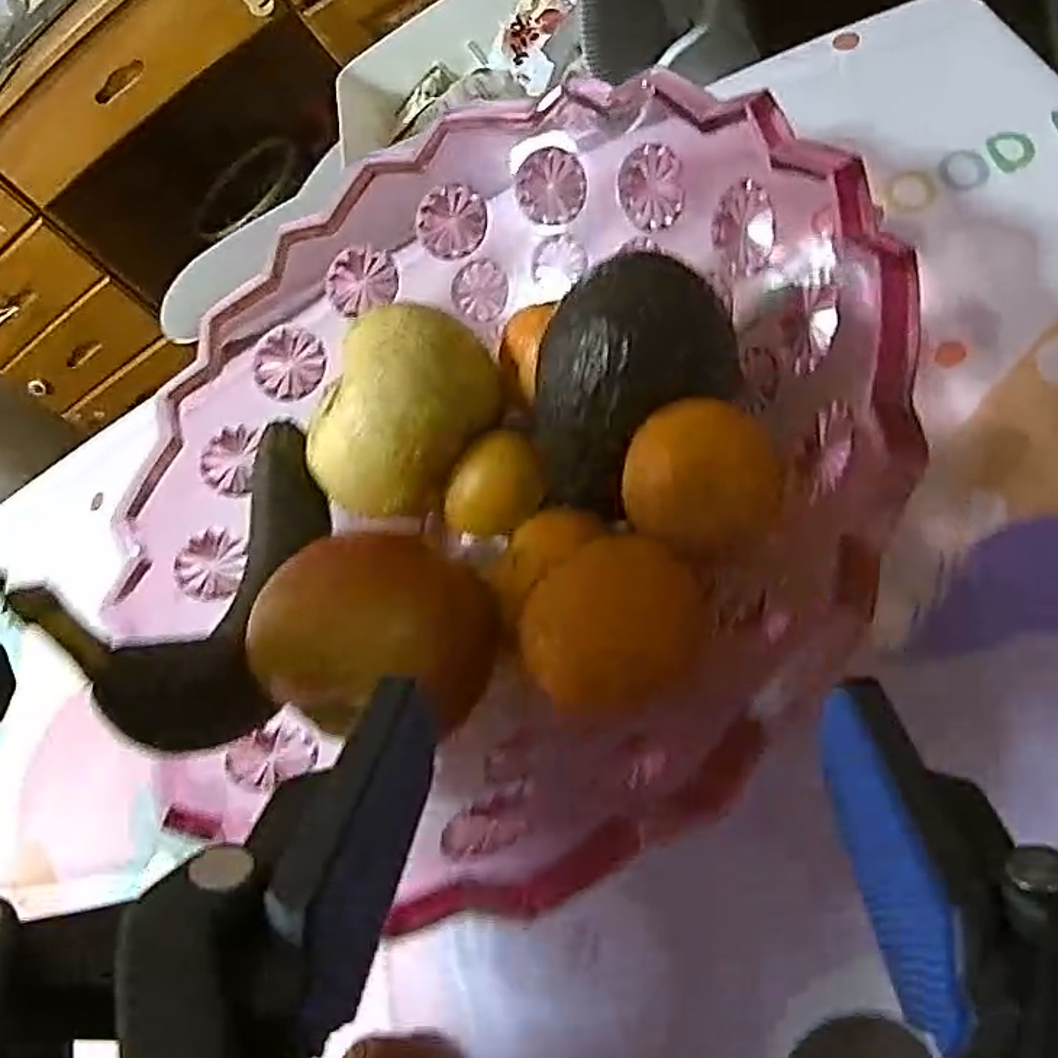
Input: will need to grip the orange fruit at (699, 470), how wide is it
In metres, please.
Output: about 0.039 m
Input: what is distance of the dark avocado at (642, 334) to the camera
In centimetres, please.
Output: about 23.3 cm
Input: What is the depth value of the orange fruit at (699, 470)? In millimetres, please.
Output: about 212 mm
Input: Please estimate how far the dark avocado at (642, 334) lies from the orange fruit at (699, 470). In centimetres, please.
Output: about 4.3 cm
